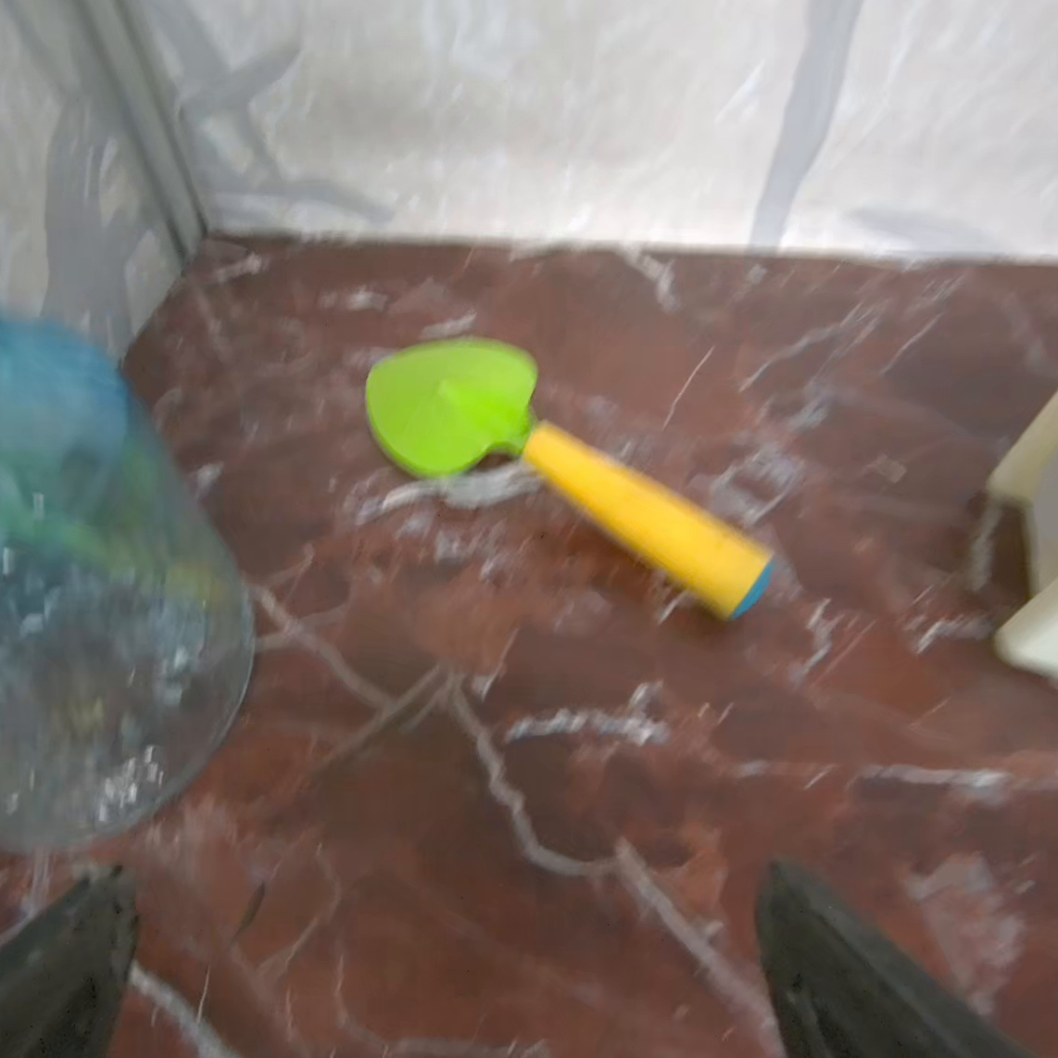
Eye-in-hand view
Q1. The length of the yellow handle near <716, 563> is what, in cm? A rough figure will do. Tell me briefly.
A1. Around 10 cm, longest side.

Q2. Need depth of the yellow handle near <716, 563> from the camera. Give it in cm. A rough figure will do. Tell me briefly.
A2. Around 22 cm.

